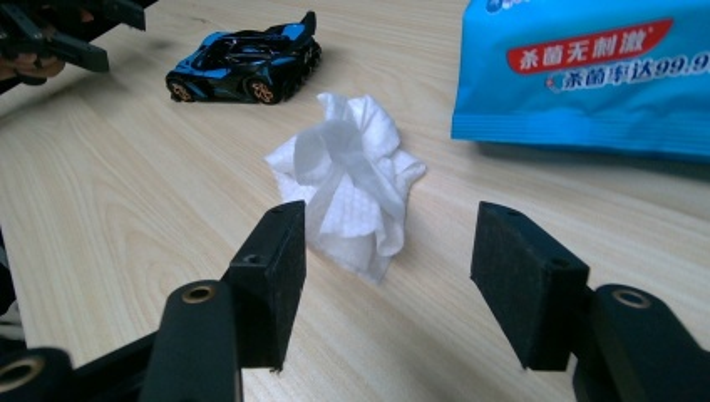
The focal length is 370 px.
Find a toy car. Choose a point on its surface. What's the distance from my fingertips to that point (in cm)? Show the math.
Where the fingertips would meet: pixel (383, 222), depth: about 11.2 cm
Toy car: pixel (250, 66), depth: about 25.3 cm
Forward = object depth - fingertip depth = 25.3 - 11.2 = 14.1 cm
Right of the fingertips: about -8.1 cm
Down from the fingertips: about -10.0 cm
Distance = sqrt(forward^2 + right^2 + down^2) = sqrt(14.1^2 + (-8.1)^2 + (-10.0)^2) = 19.1 cm
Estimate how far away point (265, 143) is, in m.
0.238
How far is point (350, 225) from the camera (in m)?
0.140
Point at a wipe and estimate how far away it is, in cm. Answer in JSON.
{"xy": [344, 170], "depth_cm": 15.1}
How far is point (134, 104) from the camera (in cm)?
33.6
